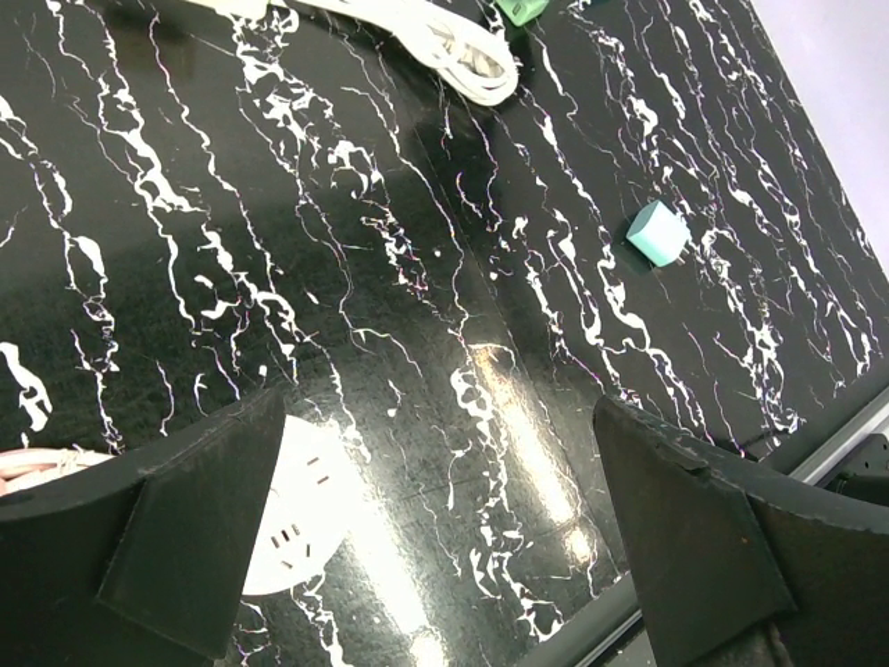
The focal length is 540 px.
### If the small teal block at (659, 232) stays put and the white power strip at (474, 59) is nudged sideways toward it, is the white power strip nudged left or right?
right

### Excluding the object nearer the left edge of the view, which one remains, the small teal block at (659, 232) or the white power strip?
the small teal block

